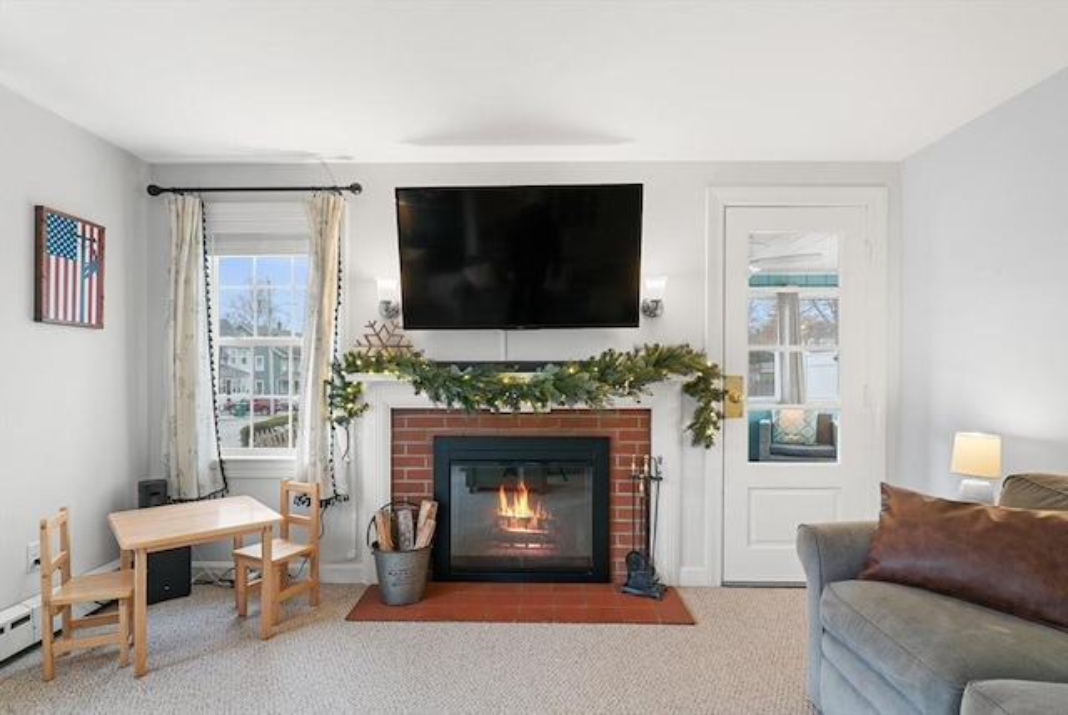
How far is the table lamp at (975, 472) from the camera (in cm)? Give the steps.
Endpoints: (975, 432), (976, 502)
Physical span ≈ 30.2 cm
Span in pixels = sqrt((976 - 975)^2 + (502 - 432)^2) = 70 px
Focal length ≈ 610 px
Depth = focal length * physical span / span in pixels = 610 * 30.2 / 70 = 263.2 cm
